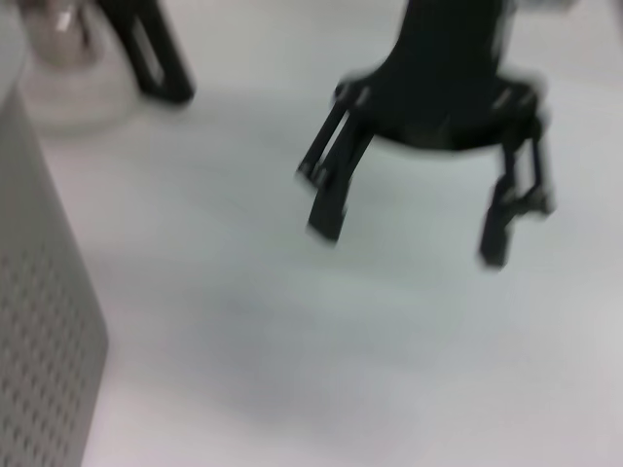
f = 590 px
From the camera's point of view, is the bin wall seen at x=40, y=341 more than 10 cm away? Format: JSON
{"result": true}

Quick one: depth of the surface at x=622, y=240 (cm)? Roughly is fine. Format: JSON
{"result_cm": 41}

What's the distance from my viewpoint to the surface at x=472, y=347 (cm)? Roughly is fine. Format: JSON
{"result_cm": 35}

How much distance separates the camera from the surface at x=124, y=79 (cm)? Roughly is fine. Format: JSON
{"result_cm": 49}

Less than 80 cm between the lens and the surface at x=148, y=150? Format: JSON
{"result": true}

